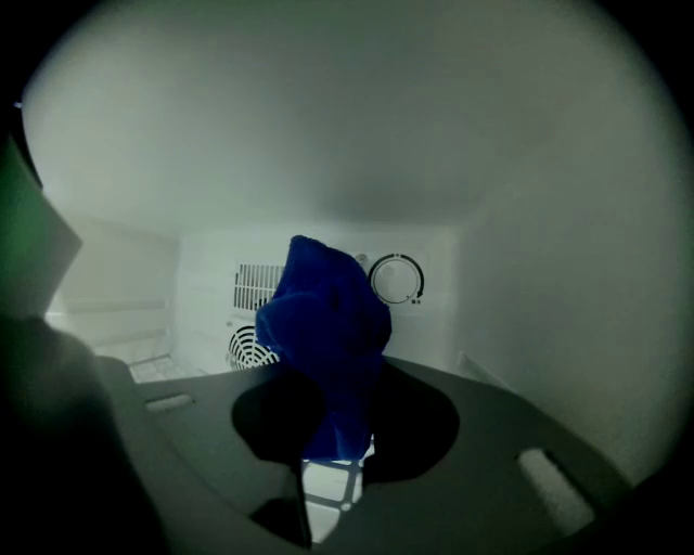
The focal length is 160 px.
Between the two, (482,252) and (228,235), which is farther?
(228,235)

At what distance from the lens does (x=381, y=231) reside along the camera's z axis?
0.427 feet

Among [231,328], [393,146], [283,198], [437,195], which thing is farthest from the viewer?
[231,328]

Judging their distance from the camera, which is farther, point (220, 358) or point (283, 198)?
point (220, 358)

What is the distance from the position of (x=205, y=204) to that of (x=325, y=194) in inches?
4.26

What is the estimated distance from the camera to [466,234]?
0.343ft

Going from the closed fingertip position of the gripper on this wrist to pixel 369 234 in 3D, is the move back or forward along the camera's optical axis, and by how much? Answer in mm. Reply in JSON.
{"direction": "forward", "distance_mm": 26}

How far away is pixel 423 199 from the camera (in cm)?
9.3

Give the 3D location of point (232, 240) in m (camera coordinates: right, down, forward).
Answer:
(-0.127, -0.037, 0.154)

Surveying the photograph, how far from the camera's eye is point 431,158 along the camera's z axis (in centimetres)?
6.2

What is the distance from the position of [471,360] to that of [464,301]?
42mm

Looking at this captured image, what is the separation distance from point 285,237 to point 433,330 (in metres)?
0.152

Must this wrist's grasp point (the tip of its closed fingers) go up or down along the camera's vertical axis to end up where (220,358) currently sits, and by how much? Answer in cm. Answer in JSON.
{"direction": "down", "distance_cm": 4.7}

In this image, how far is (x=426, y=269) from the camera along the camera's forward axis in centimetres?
12.5

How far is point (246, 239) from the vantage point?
151 mm

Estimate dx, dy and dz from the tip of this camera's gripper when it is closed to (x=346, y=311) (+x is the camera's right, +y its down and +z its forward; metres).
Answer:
(0.005, -0.035, -0.029)

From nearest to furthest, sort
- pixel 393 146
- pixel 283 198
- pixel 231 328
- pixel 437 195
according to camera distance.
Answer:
pixel 393 146
pixel 437 195
pixel 283 198
pixel 231 328

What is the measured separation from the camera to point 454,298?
0.384ft

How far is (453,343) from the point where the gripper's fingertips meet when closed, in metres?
0.090

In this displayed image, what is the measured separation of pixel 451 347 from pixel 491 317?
0.170ft

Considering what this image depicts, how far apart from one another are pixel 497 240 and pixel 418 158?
0.207 feet

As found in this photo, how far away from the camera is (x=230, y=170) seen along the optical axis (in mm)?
74

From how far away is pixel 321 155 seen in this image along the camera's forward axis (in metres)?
0.068

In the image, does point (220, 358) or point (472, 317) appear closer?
point (472, 317)

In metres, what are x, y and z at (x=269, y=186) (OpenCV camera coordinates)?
(-0.053, -0.057, 0.093)

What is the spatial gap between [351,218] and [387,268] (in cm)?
5.0

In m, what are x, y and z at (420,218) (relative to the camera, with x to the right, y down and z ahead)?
(0.053, -0.042, 0.115)
